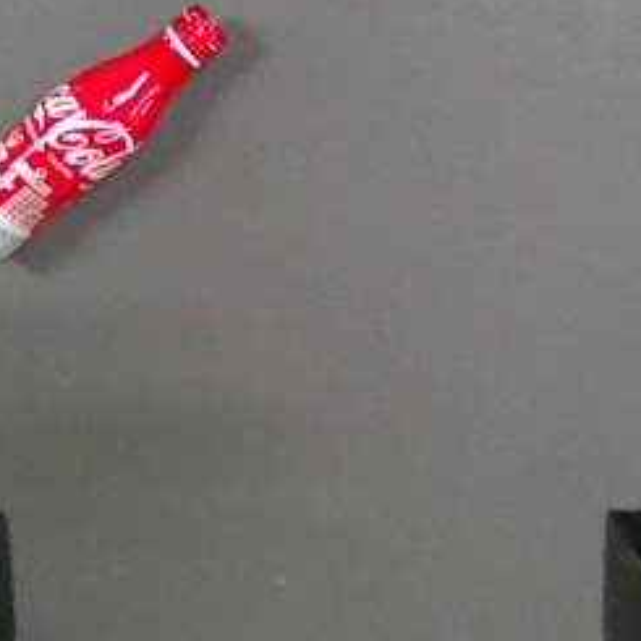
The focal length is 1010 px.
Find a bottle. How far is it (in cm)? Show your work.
Position in the image: (69, 147)
Endpoints: (44, 95), (110, 174)
Size in the image = √((110 − 44)² + (174 − 95)²) = 103 px
True size ≈ 5.3 cm
Depth = focal length × true size / size in the image = 1010 × 5.3 / 103 = 52.0 cm
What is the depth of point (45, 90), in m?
0.57
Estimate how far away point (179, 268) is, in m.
0.59
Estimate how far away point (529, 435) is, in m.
0.61
